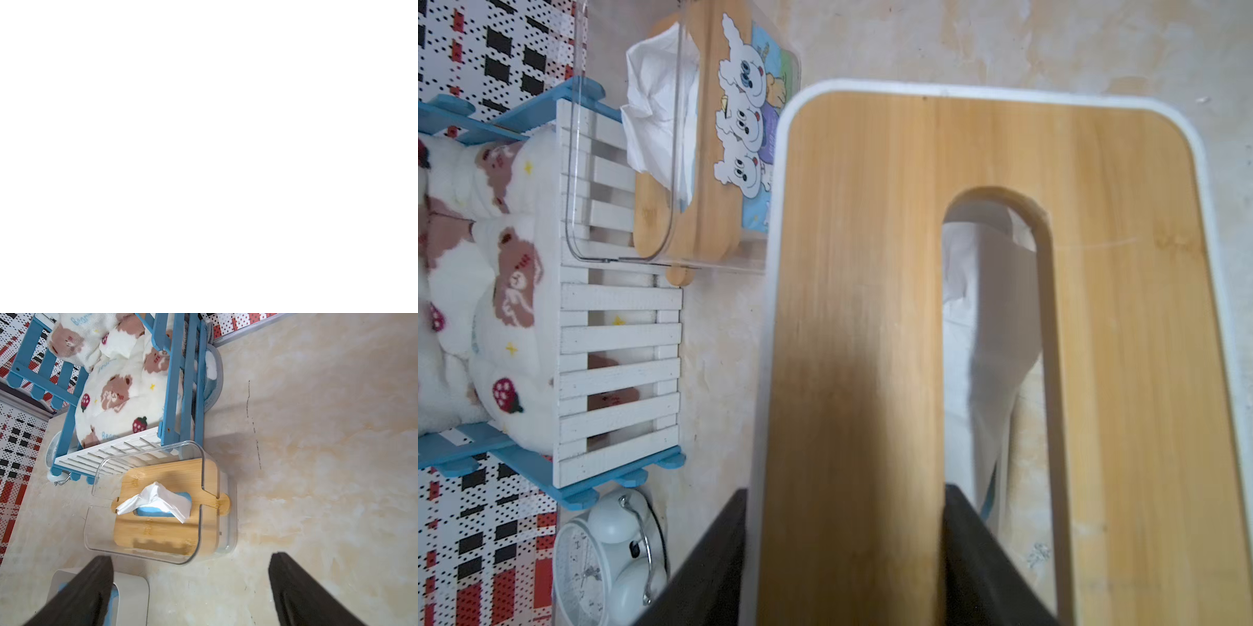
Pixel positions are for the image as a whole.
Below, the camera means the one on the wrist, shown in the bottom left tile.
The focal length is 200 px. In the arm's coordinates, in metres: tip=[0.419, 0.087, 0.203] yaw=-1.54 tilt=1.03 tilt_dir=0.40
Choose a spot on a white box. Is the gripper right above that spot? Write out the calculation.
White box: at (135, 586)
Where the gripper would land: (272, 567)
Offset right in the image ≈ -0.195 m
Offset up in the image ≈ -0.027 m
Image right, in the arm's axes = (cos(yaw), sin(yaw)) = (cos(-1.54), sin(-1.54)) = (0.031, -1.000)
Image up, in the arm's axes = (-sin(yaw), cos(yaw)) = (1.000, 0.031)
Move = offset right · image right + offset up · image up = -0.195 · (0.031, -1.000) + (-0.027) · (1.000, 0.031) = (-0.033, 0.194) m
Target = tip + move = (0.419, 0.087) + (-0.033, 0.194) = (0.386, 0.281) m
Length of the move = √((-0.033)² + 0.194²) = 0.197 m
Lined up (within 0.02 m)? 0.197 ≥ 0.02, so no
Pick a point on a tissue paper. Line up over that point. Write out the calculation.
Tissue paper: at (153, 499)
Where the gripper would land: (272, 567)
Offset right in the image ≈ -0.106 m
Offset up in the image ≈ 0.067 m
Image right, in the arm's axes = (cos(yaw), sin(yaw)) = (cos(-1.54), sin(-1.54)) = (0.031, -1.000)
Image up, in the arm's axes = (-sin(yaw), cos(yaw)) = (1.000, 0.031)
Move = offset right · image right + offset up · image up = -0.106 · (0.031, -1.000) + 0.067 · (1.000, 0.031) = (0.064, 0.108) m
Target = tip + move = (0.419, 0.087) + (0.064, 0.108) = (0.483, 0.195) m
Length of the move = √(0.064² + 0.108²) = 0.126 m
Already lined up (within 0.02 m)? 0.126 ≥ 0.02, so no
